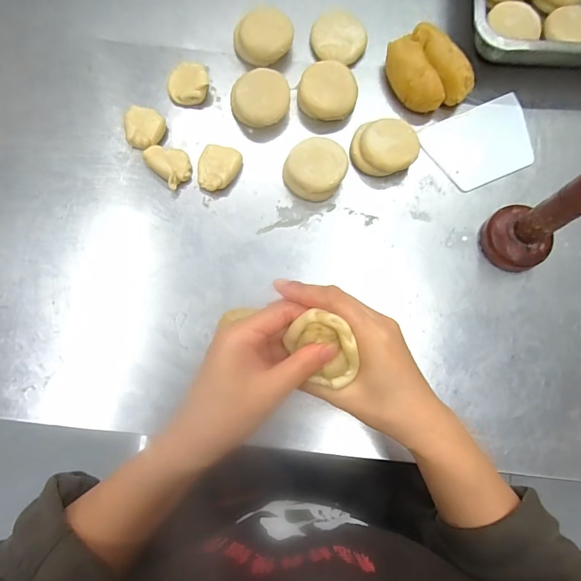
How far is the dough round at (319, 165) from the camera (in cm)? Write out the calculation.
Endpoints: (282, 169), (348, 169)
Real span ≈ 7.1 cm
Span in the image = 348 - 282 = 66 px
Focal length ≈ 380 px
Depth = focal length · real span / span in the image = 380 · 7.1 / 66 = 40.9 cm
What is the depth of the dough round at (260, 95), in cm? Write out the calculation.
Endpoints: (260, 68), (260, 129)
Real span ≈ 6.9 cm
Span in the image = 129 - 68 = 61 px
Depth = focal length · real span / span in the image = 380 · 6.9 / 61 = 43.0 cm
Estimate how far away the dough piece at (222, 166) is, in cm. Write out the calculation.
Endpoints: (213, 144), (213, 193)
Real span ≈ 5.4 cm
Span in the image = 193 - 144 = 49 px
Depth = focal length · real span / span in the image = 380 · 5.4 / 49 = 41.9 cm
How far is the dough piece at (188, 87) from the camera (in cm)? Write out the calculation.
Endpoints: (188, 62), (188, 107)
Real span ≈ 5.1 cm
Span in the image = 107 - 62 = 45 px
Depth = focal length · real span / span in the image = 380 · 5.1 / 45 = 43.1 cm
